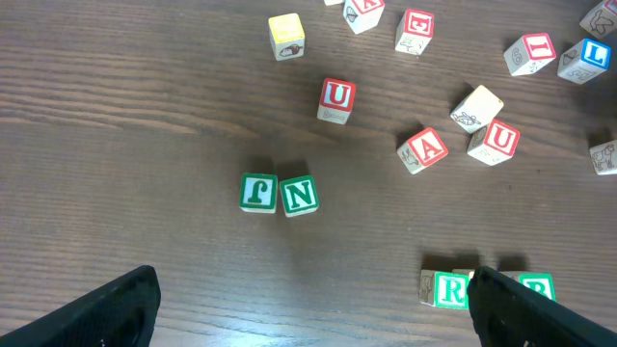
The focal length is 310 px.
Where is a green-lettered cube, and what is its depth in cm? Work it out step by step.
Position in the image: (257, 189)
Edges: (257, 212), (260, 174)
Apparent span = sqrt((260 - 257)^2 + (212 - 174)^2) = 38 px
Physical span ≈ 3.3 cm
Depth = focal length * physical span / apparent span = 310 * 3.3 / 38 = 26.9 cm
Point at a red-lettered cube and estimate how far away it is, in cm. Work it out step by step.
Position in the image: (422, 149)
Edges: (404, 162), (440, 139)
Apparent span = sqrt((440 - 404)^2 + (162 - 139)^2) = 43 px
Physical span ≈ 3.9 cm
Depth = focal length * physical span / apparent span = 310 * 3.9 / 43 = 28.1 cm
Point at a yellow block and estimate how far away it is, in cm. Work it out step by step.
Position in the image: (285, 25)
Edges: (272, 31), (301, 25)
Apparent span = sqrt((301 - 272)^2 + (31 - 25)^2) = 30 px
Physical span ≈ 2.9 cm
Depth = focal length * physical span / apparent span = 310 * 2.9 / 30 = 30.0 cm
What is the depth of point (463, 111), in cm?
30.9
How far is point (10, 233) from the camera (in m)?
0.274
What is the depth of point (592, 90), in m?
0.350
